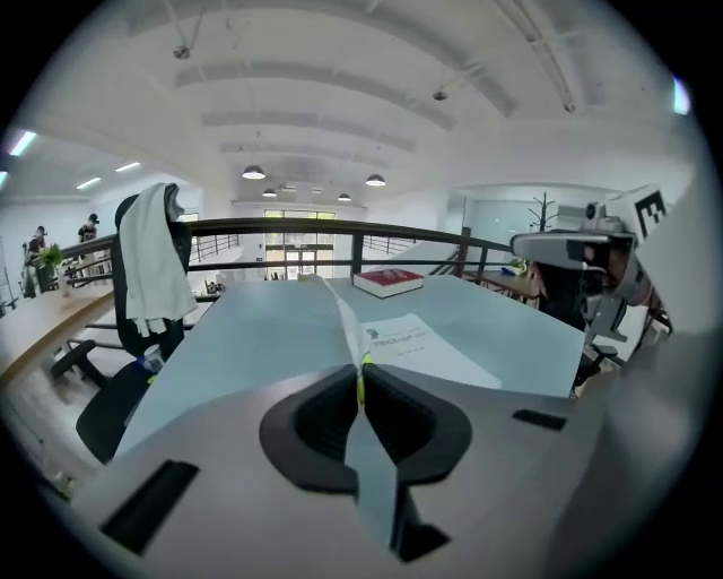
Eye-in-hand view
Is the spot at <315, 329> more in the foreground than the spot at <410, 347>?
1: No 2: Yes
1

How far does the camera sit from the spot at <496, 337>?
1: 64.9 cm 2: 36.2 cm
2

camera to the spot at <360, 127> distance pls
1: 335.3 cm 2: 592.5 cm
1

Is the spot at <409, 143> further back in the scene than the spot at <425, 353>?
1: Yes 2: No
1

What's the camera depth reading for the spot at <259, 144>?
1: 182.8 cm 2: 652.3 cm 3: 345.3 cm 4: 1232.3 cm
3

If you stretched a string from the spot at <410, 347> straight to the spot at <315, 329>, how long would it be?
1: 10.6 cm 2: 21.1 cm
2

